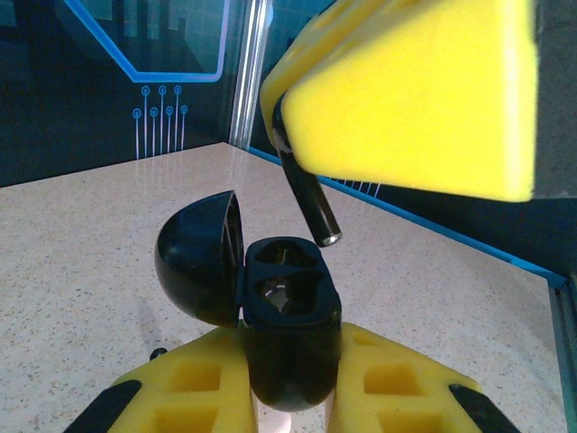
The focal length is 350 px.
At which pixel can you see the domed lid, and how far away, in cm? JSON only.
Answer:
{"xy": [194, 262], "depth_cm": 6.2}

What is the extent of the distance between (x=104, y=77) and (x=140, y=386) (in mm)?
610

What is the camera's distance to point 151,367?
0.065 meters

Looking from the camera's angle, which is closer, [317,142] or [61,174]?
[317,142]

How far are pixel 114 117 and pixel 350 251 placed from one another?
0.449 m

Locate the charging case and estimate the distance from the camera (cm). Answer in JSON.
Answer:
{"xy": [290, 334], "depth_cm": 6.1}

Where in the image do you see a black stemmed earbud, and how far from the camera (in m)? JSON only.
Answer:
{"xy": [311, 203], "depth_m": 0.073}

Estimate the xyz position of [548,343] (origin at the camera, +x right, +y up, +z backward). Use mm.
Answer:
(316, -155, -422)

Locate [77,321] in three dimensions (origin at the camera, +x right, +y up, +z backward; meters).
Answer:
(-0.192, -0.096, -0.318)

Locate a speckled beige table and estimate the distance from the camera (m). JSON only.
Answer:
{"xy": [90, 234], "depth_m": 0.432}

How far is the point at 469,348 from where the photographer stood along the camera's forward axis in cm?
38.8

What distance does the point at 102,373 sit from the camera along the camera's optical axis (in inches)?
11.02

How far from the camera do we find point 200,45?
68.3 cm

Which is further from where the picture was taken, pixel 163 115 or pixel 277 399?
pixel 163 115

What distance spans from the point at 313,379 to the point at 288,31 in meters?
0.796

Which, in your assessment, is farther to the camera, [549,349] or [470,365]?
[549,349]

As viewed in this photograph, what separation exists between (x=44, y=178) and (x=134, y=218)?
0.589ft

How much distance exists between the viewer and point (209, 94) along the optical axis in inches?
29.69

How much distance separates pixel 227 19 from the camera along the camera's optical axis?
0.712m

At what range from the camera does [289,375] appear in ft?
0.210

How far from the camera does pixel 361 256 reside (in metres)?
0.515
